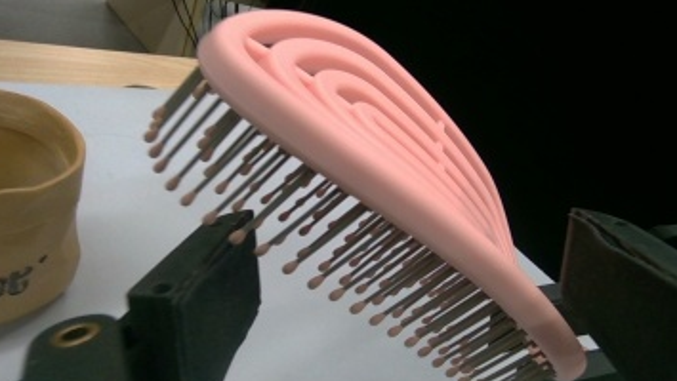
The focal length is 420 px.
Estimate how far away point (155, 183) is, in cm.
27.5
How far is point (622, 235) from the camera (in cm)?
7.9
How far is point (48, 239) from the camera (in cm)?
15.8
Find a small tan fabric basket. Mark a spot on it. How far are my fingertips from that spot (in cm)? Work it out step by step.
Where the fingertips would meet: at (403, 237), depth ≈ 11.4 cm
Small tan fabric basket: at (10, 200), depth ≈ 13.6 cm
Ahead = object depth - fingertip depth = 13.6 - 11.4 = 2.2 cm
Right of the fingertips ≈ -12.8 cm
Down from the fingertips ≈ -1.0 cm
Distance = √(ahead² + right² + down²) = √(2.2² + (-12.8)² + (-1.0)²) = 13.0 cm
